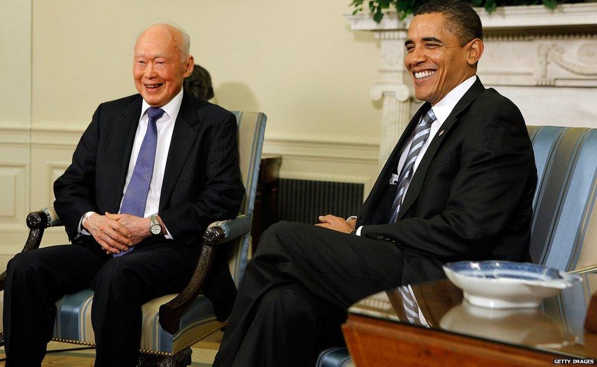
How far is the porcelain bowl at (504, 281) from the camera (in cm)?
138.1
